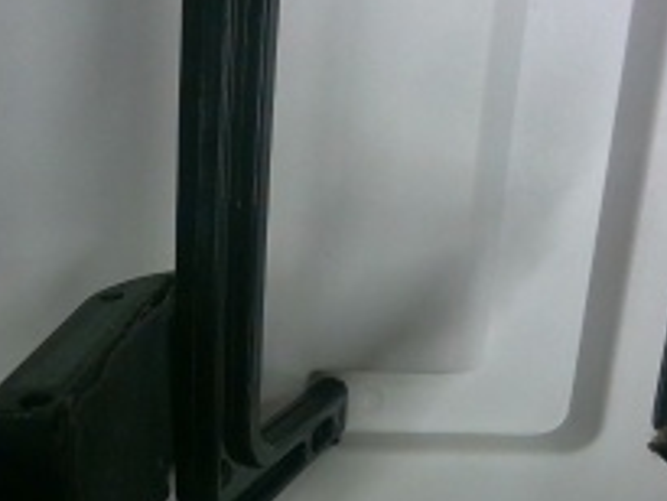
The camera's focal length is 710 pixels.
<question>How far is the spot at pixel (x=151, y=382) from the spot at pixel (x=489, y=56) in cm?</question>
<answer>8 cm</answer>
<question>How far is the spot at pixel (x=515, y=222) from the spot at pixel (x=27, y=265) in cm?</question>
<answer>9 cm</answer>
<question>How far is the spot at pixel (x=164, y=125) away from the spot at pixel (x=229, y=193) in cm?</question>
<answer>4 cm</answer>
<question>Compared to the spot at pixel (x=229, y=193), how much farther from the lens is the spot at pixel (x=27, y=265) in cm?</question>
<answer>4 cm</answer>
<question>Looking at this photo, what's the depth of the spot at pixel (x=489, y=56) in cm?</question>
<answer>13 cm</answer>
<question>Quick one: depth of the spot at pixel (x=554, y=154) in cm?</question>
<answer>13 cm</answer>
